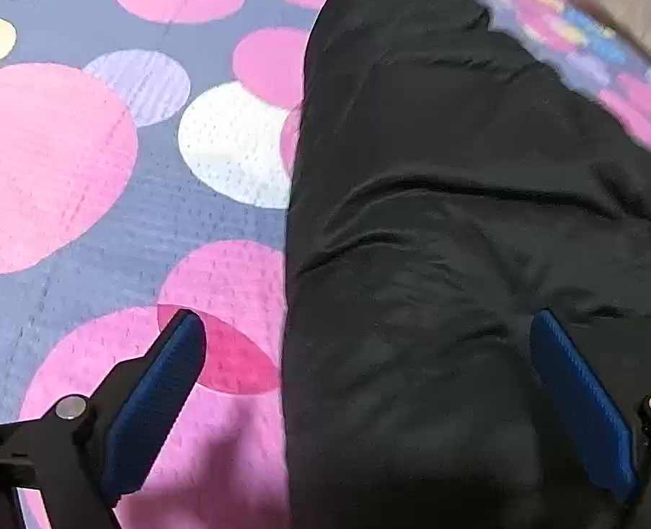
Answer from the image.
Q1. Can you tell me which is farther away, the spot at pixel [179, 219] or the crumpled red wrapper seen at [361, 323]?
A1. I can't find the crumpled red wrapper in this picture.

Q2. Say the depth of the black garment seen at [478, 199].
A2. 0.155 meters

Q3. If you measured straight from the spot at pixel [425, 155] to the spot at pixel [473, 67] with a ruler, what would you get?
A3. 0.070 meters

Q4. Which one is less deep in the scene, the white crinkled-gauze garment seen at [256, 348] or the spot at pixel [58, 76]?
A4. I can't see the white crinkled-gauze garment here.

Q5. Give me the range from the camera to the spot at pixel [128, 518].
A5. 0.132 meters

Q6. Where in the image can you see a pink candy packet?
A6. This image doesn't seem to have a pink candy packet in it.

